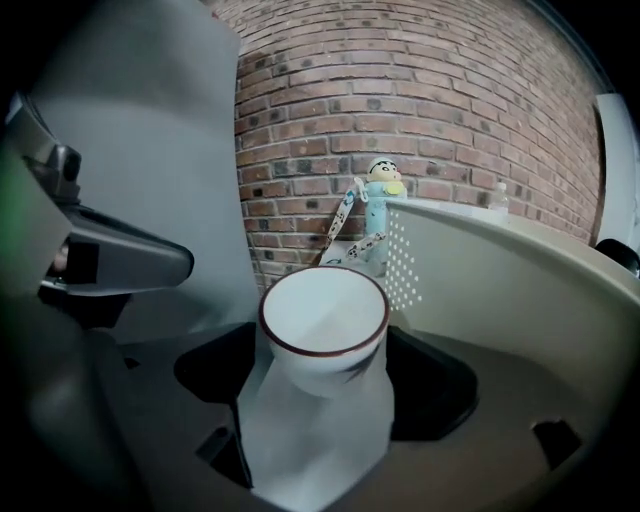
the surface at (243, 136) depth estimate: 39.6 cm.
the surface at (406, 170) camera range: 35.3 cm.
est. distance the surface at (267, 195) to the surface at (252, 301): 37.7 cm.
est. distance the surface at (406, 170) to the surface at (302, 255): 41.9 cm.
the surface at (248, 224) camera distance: 52.3 cm.
